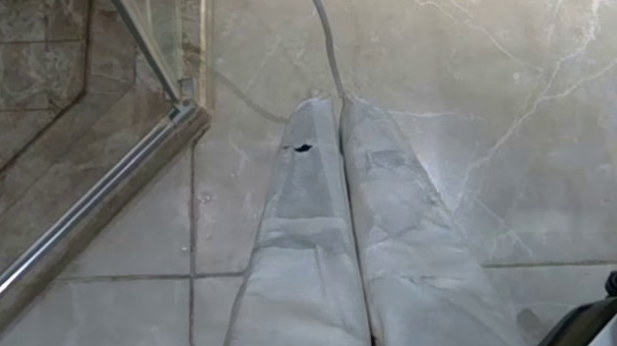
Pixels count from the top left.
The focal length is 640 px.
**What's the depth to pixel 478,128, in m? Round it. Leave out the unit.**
0.69

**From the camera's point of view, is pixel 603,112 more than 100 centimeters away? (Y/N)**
N

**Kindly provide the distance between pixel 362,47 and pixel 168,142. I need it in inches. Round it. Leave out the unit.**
9

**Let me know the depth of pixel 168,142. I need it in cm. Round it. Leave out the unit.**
64

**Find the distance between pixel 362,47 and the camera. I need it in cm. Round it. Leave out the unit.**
70

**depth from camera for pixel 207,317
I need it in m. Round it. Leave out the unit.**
0.63

